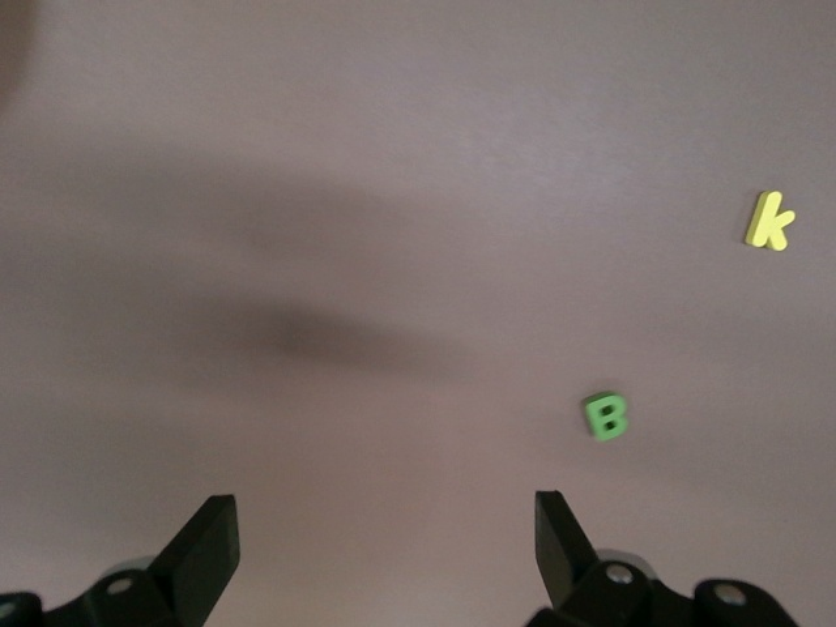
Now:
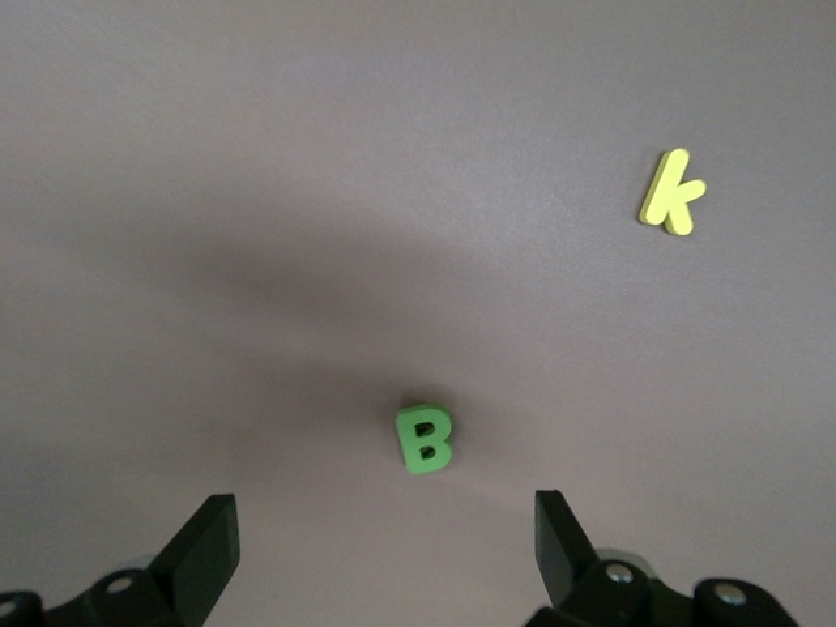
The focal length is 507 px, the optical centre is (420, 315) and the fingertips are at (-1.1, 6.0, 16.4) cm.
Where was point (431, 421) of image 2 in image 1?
[613, 404]
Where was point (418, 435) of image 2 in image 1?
[603, 413]
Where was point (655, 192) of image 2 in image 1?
[757, 224]
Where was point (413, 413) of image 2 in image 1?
[602, 399]
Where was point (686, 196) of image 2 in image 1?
[781, 223]
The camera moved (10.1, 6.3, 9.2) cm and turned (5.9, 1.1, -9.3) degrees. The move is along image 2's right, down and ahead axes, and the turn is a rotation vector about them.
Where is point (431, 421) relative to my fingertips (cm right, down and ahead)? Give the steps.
Same point in image 1: (613, 404)
Lens distortion: small
With the camera's turn undone = (613, 404) rotated by (-5.9, -1.1, 9.3) degrees = (586, 488)
Disparity in x = 586 - 431 = 155 px
Pixels from centre = 586 - 420 = 166 px
Depth = (focal length * move right - pixels from centre * move ahead) / disparity = (507 * 10.1 - 166 * 9.2) / 155 = (5120.7 - 1527.2) / 155 = 3593.5 / 155 = 23.2 cm
Right of the camera = (x - centre x) * depth / focal length = (431 - 420) * 23.2 / 507 = 0.5 cm
Down from the camera = (y - centre y) * depth / focal length = (421 - 315) * 23.2 / 507 = 4.9 cm
From the fingertips = (right, down, depth) - fingertips = (0.5, 4.9, 23.2) - (-1.1, 6.0, 16.4) = (1.6, -1.1, 6.8) cm
Between the fingers? no
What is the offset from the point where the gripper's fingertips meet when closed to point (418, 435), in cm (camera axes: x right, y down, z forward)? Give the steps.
Same point in image 1: (603, 413)
Lens distortion: small
With the camera's turn undone = (603, 413) rotated by (-5.9, -1.1, 9.3) degrees = (574, 496)
Disparity in x = 574 - 418 = 156 px
Pixels from centre = 574 - 420 = 154 px
Depth = (focal length * move right - pixels from centre * move ahead) / disparity = (507 * 10.1 - 154 * 9.2) / 156 = (5120.7 - 1416.8) / 156 = 3703.9 / 156 = 23.7 cm
Right of the camera = (x - centre x) * depth / focal length = (418 - 420) * 23.7 / 507 = -0.1 cm
Down from the camera = (y - centre y) * depth / focal length = (435 - 315) * 23.7 / 507 = 5.6 cm
From the fingertips = (right, down, depth) - fingertips = (-0.1, 5.6, 23.7) - (-1.1, 6.0, 16.4) = (1.0, -0.4, 7.3) cm
Between the fingers? no
